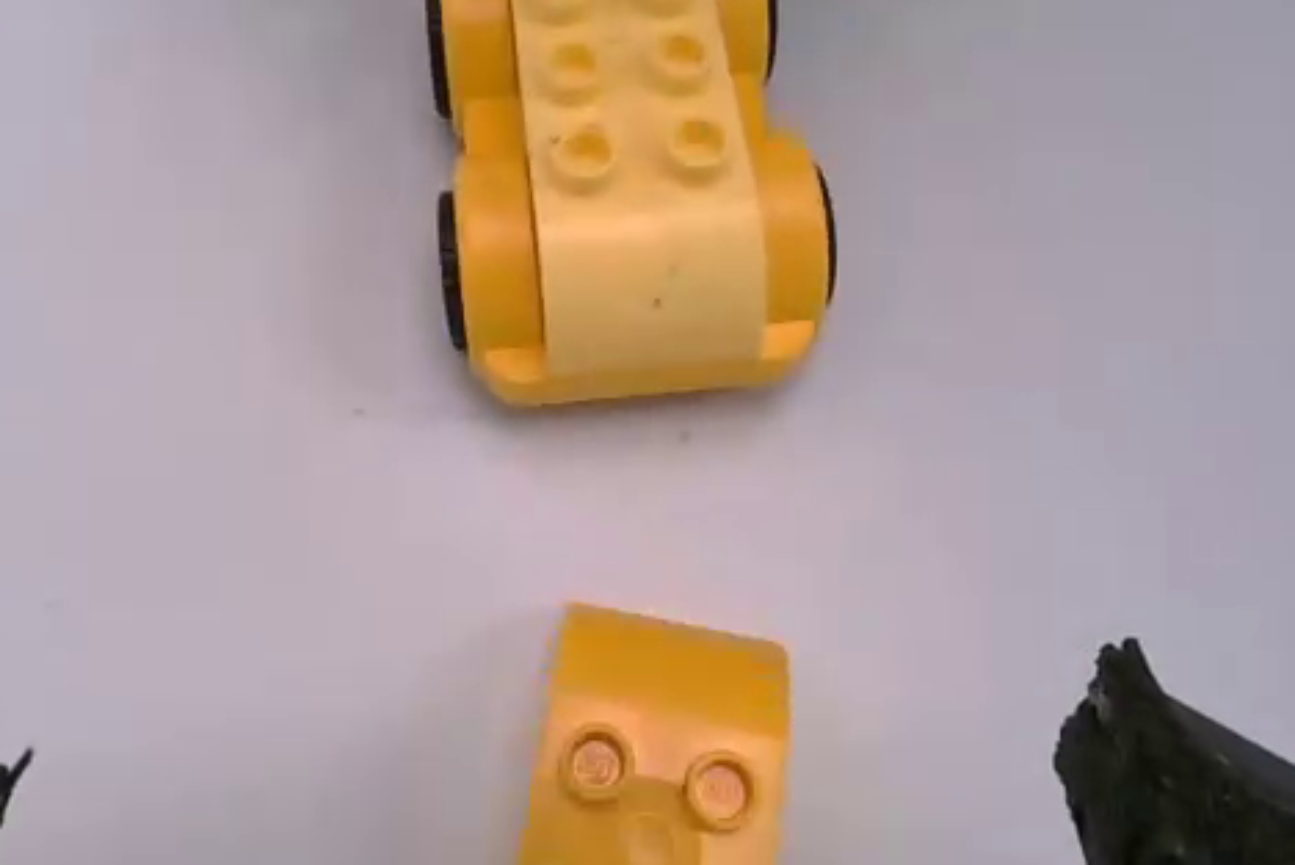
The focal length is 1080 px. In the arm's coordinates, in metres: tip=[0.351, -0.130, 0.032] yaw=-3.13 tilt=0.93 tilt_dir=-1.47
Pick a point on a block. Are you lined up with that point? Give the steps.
Block: pixel (647, 830)
Going straight down, the gripper lands at: (559, 792)
Error right in the image ≈ 0.011 m
Error up in the image ≈ -0.005 m
Image right, in the arm's axes = (cos(yaw), sin(yaw)) = (cos(-3.13), sin(-3.13)) = (-1.000, -0.012)
Image up, in the arm's axes = (-sin(yaw), cos(yaw)) = (0.012, -1.000)
Move = error right × image right + error up × image up = 0.011 × (-1.000, -0.012) + (-0.005) × (0.012, -1.000) = (-0.011, 0.005) m
Target = tip + move = (0.351, -0.130) + (-0.011, 0.005) = (0.340, -0.125) m
Length of the move = √((-0.011)² + 0.005²) = 0.012 m
Lined up (within 0.02 m)? 0.012 < 0.02, so yes
